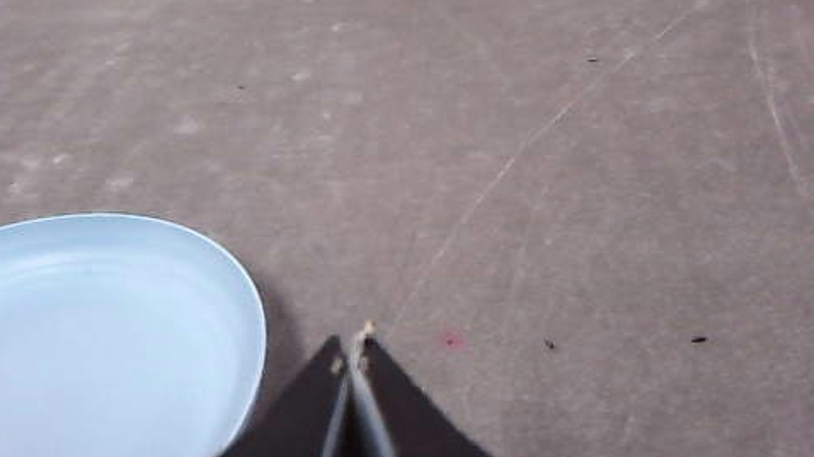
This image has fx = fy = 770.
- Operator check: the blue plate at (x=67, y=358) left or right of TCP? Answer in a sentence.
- To reach the blue plate at (x=67, y=358), the hand has to go left.
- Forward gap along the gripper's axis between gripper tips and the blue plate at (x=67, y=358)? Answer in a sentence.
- In the gripper's forward direction, the gap from the tips to the blue plate at (x=67, y=358) measures 15.0 cm.
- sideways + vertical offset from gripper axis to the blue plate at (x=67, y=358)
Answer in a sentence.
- The in-plane displacement from the gripper axis to the blue plate at (x=67, y=358) amounts to 11.3 cm to the left and 9.6 cm down.
